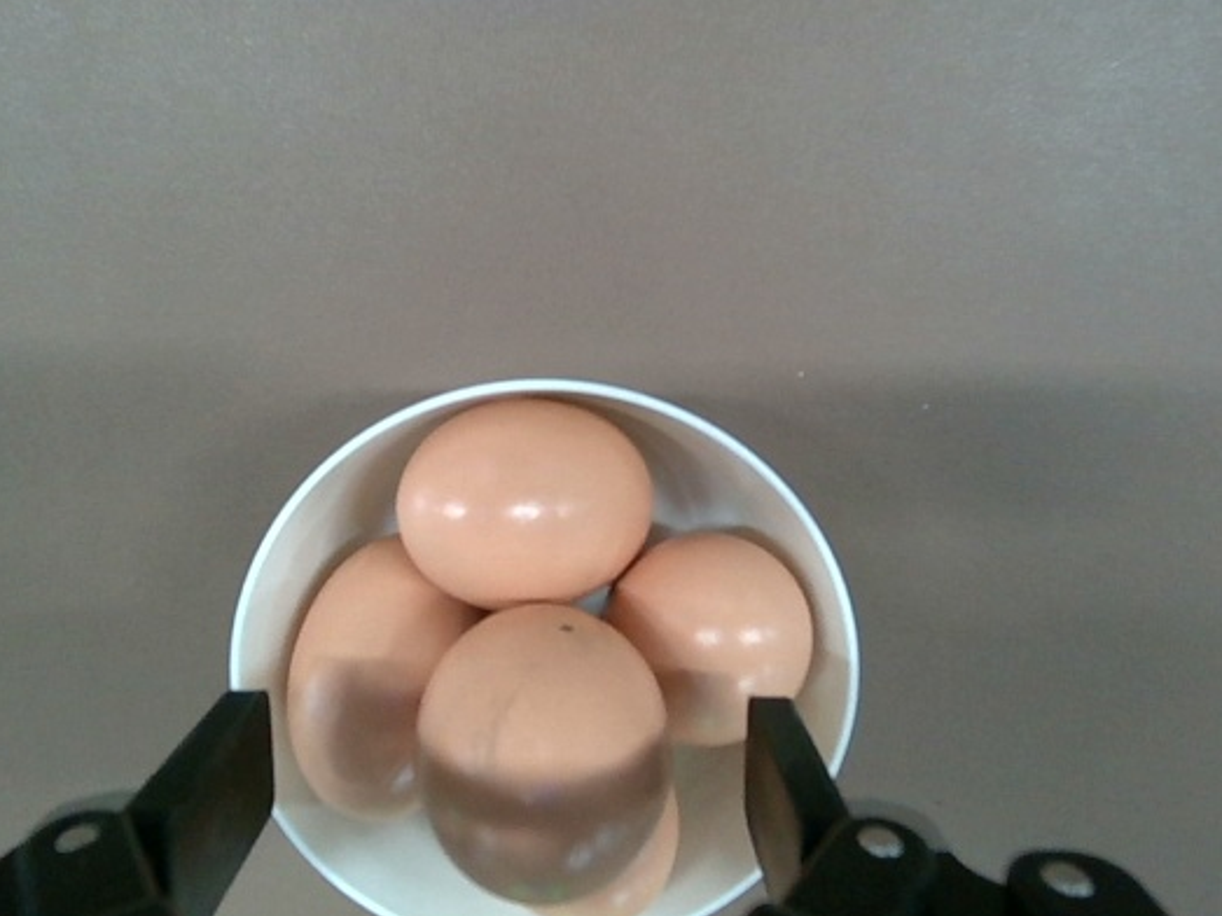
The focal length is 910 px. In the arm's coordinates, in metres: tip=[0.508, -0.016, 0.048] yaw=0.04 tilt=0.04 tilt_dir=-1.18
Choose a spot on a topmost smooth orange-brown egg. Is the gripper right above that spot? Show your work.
Topmost smooth orange-brown egg: at (540, 746)
Going straight down, the gripper lands at: (516, 723)
Offset right in the image ~ 0.005 m
Offset up in the image ~ 0.007 m (measured in the arm's xy plane; from this camera angle, the point appears below the landing spot)
Image right, in the arm's axes = (cos(yaw), sin(yaw)) = (cos(0.04), sin(0.04)) = (0.999, 0.040)
Image up, in the arm's axes = (-sin(yaw), cos(yaw)) = (-0.040, 0.999)
Move = offset right * image right + offset up * image up = 0.005 * (0.999, 0.040) + 0.007 * (-0.040, 0.999) = (0.005, 0.007) m
Target = tip + move = (0.508, -0.016) + (0.005, 0.007) = (0.513, -0.009) m
Length of the move = sqrt(0.005**2 + 0.007**2) = 0.009 m
Lined up (within 0.02 m)? 0.009 < 0.02, so yes
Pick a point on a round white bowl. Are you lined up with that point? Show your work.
Round white bowl: at (344, 508)
Going straight down, the gripper lands at: (516, 723)
Offset right in the image ~ -0.035 m
Offset up in the image ~ 0.034 m
Image right, in the arm's axes = (cos(yaw), sin(yaw)) = (cos(0.04), sin(0.04)) = (0.999, 0.040)
Image up, in the arm's axes = (-sin(yaw), cos(yaw)) = (-0.040, 0.999)
Move = offset right * image right + offset up * image up = -0.035 * (0.999, 0.040) + 0.034 * (-0.040, 0.999) = (-0.036, 0.033) m
Target = tip + move = (0.508, -0.016) + (-0.036, 0.033) = (0.472, 0.017) m
Length of the move = sqrt((-0.036)**2 + 0.033**2) = 0.049 m
Lined up (within 0.02 m)? 0.049 >= 0.02, so no
